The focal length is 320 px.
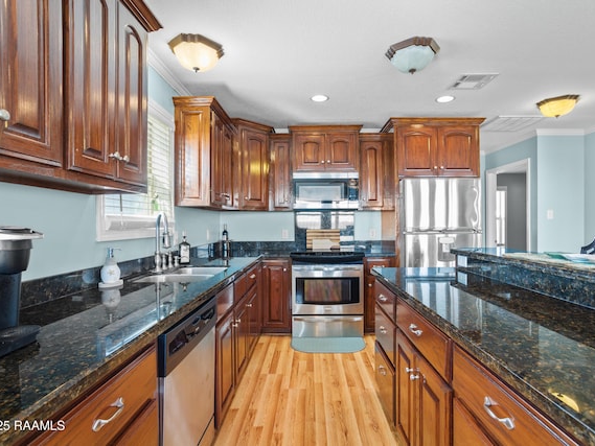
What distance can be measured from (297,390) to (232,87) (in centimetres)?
250

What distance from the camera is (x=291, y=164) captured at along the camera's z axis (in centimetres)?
368

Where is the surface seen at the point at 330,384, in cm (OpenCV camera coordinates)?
(26, 123, 238)

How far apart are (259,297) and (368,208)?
62.8 inches

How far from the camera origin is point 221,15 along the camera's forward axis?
1789 mm

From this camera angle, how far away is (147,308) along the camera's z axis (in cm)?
124

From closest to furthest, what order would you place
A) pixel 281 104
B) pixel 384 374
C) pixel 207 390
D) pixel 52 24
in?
pixel 52 24, pixel 207 390, pixel 384 374, pixel 281 104

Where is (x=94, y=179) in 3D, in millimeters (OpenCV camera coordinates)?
(-768, -167, 1221)

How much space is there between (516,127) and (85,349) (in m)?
4.69

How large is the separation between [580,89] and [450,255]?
6.12 ft

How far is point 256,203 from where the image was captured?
3.54 meters

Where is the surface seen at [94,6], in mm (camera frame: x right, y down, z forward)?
(-751, -803, 1193)

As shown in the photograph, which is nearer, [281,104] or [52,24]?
[52,24]

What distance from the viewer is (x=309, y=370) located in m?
2.64

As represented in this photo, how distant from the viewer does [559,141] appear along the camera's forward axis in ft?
13.1

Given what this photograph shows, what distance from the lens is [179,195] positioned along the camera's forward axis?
2538 millimetres

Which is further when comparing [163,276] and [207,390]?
[163,276]

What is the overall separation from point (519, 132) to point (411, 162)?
6.11ft

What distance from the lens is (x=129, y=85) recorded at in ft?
4.67

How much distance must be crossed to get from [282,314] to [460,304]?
95.0 inches

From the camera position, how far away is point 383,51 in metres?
2.14

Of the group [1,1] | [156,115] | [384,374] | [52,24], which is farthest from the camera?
[156,115]

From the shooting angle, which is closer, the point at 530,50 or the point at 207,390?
the point at 207,390
